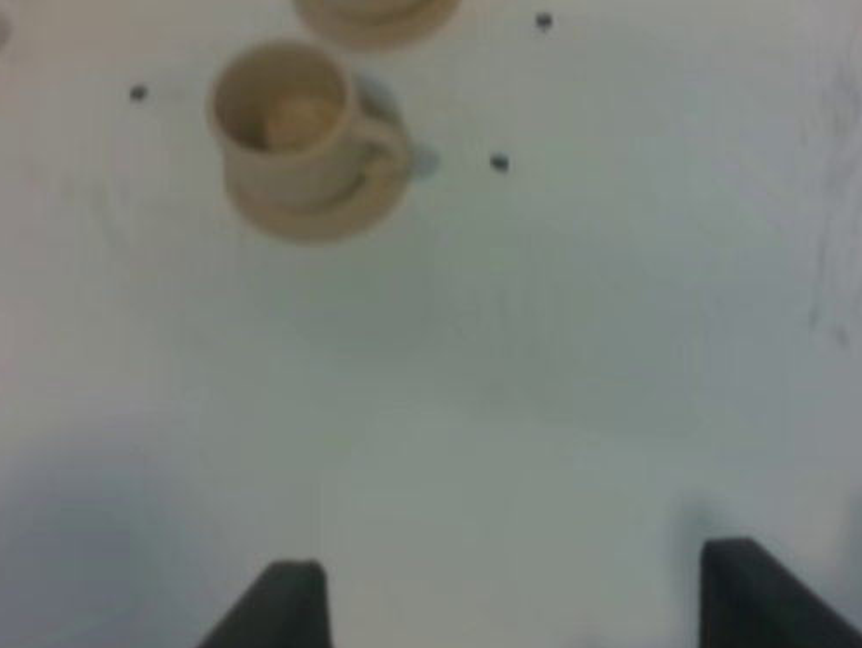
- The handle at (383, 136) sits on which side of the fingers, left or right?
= left
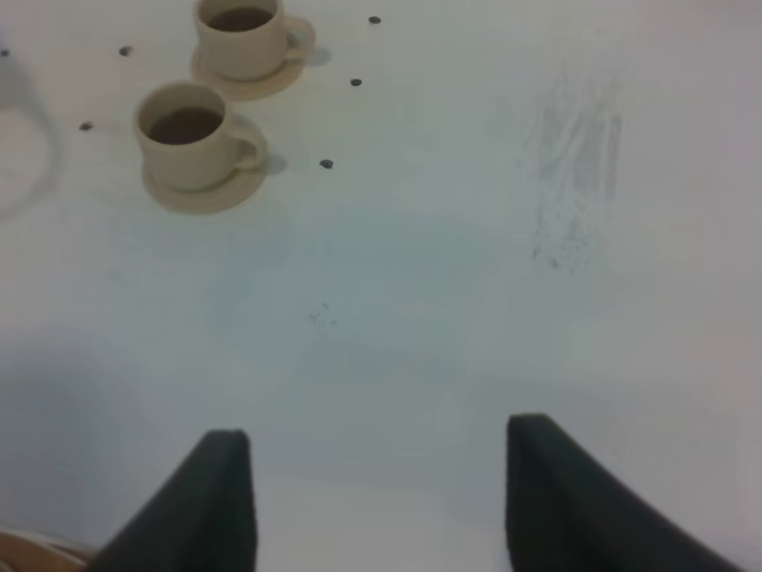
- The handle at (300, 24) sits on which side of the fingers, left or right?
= left
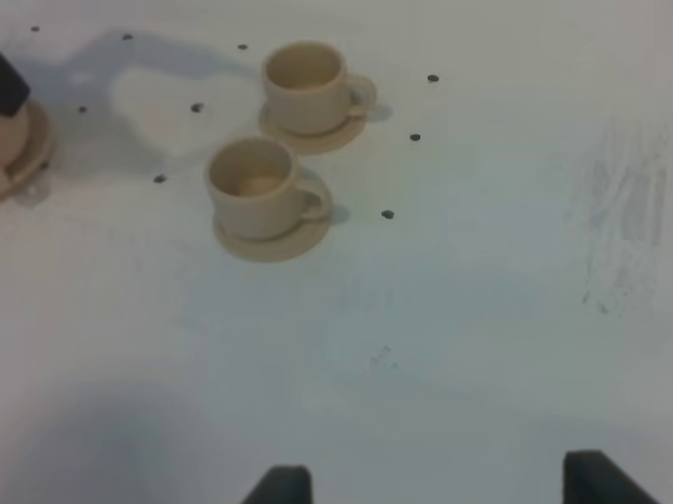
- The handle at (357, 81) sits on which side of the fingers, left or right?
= left
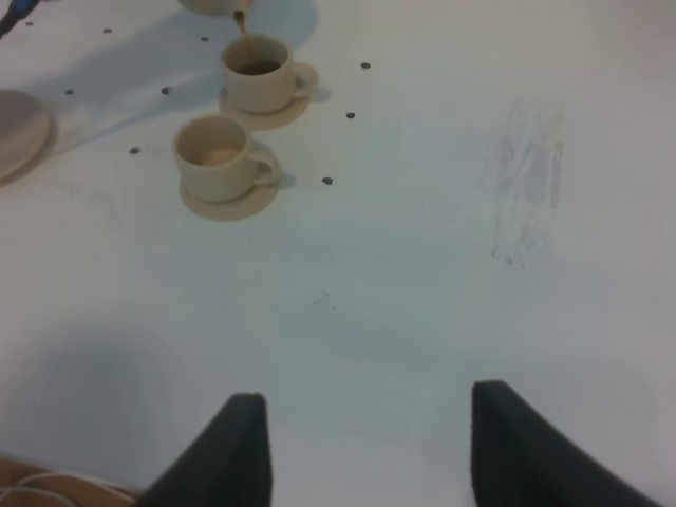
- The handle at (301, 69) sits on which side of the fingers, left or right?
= left
